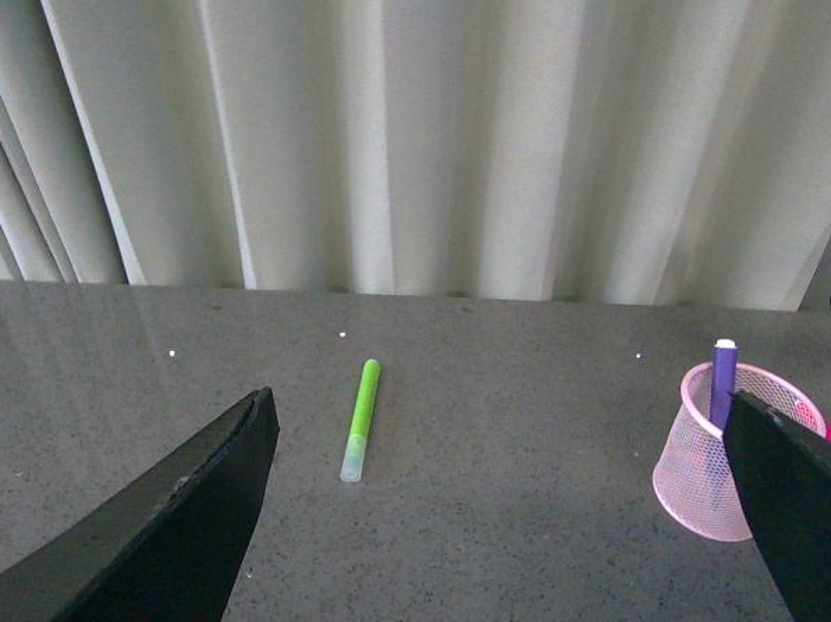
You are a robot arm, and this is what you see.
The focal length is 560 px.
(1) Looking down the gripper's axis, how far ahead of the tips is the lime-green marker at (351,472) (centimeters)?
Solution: 22.2cm
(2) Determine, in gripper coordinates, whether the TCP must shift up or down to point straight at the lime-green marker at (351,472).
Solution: Down
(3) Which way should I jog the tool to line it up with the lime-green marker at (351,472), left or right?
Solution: Left
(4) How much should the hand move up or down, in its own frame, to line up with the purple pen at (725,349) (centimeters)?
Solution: Down 16.5cm
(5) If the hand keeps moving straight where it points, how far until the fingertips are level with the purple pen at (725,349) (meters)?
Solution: 0.249m
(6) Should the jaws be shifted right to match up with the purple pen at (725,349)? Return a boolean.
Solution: True
